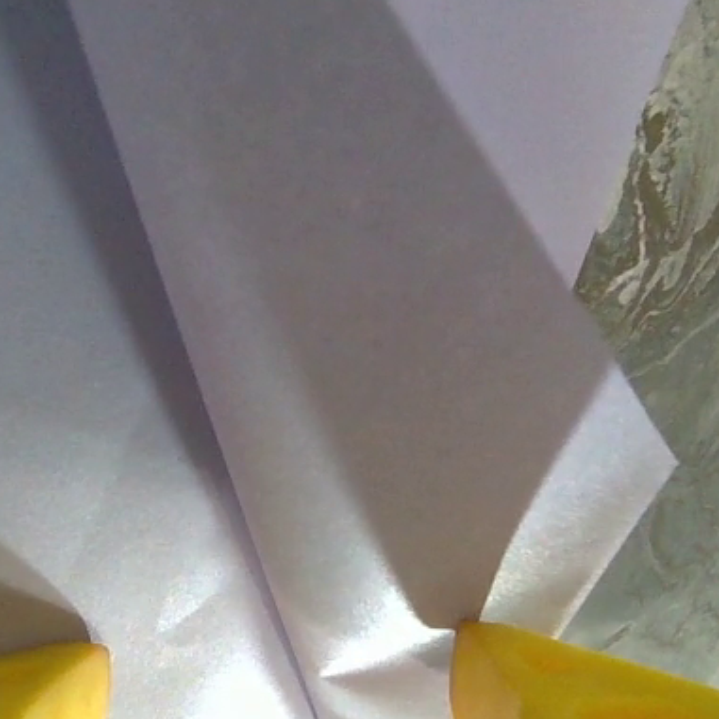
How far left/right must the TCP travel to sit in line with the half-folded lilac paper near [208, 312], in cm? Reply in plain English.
0.6 cm to the left, approximately.

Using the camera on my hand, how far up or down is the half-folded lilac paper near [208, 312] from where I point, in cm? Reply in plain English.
About 4.7 cm up.

